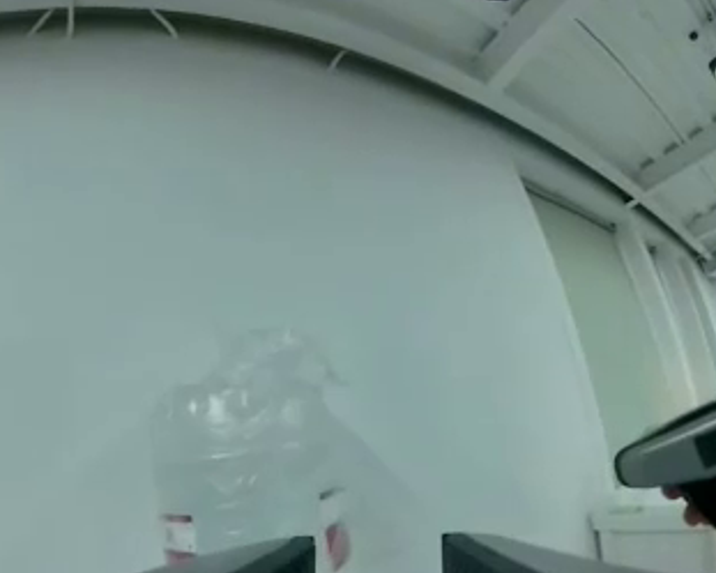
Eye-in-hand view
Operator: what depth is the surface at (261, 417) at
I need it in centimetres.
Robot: 35.9
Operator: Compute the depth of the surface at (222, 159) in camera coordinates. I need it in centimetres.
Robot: 96.0
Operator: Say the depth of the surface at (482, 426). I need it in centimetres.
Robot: 88.9
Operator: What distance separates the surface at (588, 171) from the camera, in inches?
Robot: 93.5
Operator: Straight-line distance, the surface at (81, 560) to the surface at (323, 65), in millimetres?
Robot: 1753
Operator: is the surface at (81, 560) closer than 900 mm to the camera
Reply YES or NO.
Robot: YES
